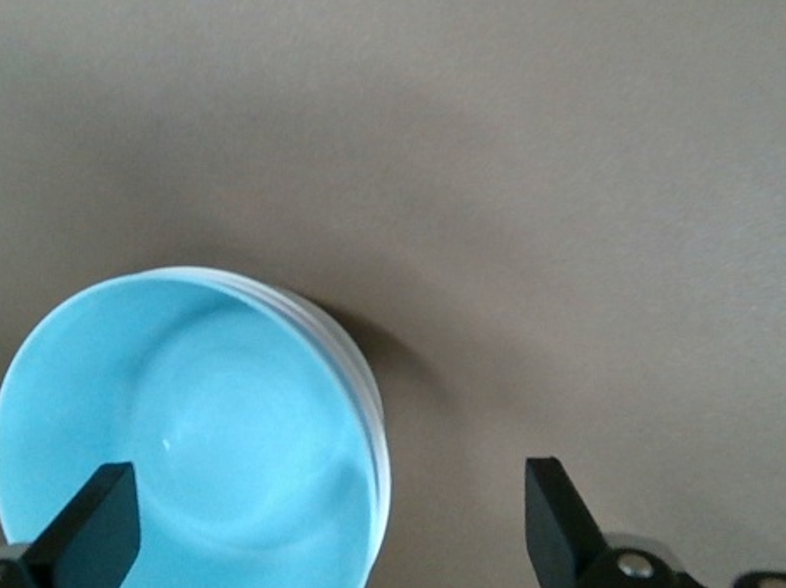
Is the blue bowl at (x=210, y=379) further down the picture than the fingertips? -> No.
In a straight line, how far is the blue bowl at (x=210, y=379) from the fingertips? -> Measured from the fingertips, the blue bowl at (x=210, y=379) is 3.3 inches away.
